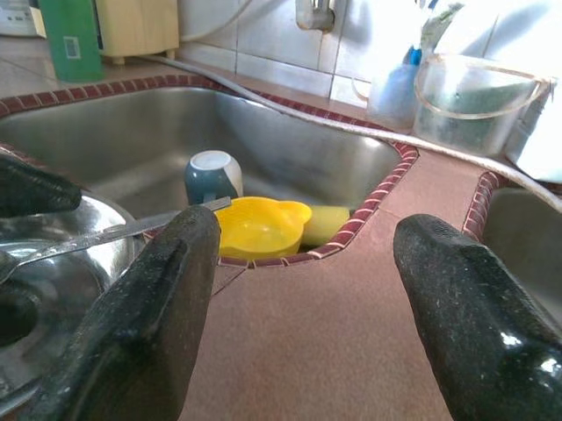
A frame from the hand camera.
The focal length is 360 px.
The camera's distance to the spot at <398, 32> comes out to 47.5 cm.
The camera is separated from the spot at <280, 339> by 16.7 cm.
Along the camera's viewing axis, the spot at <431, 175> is 35.1 cm out.
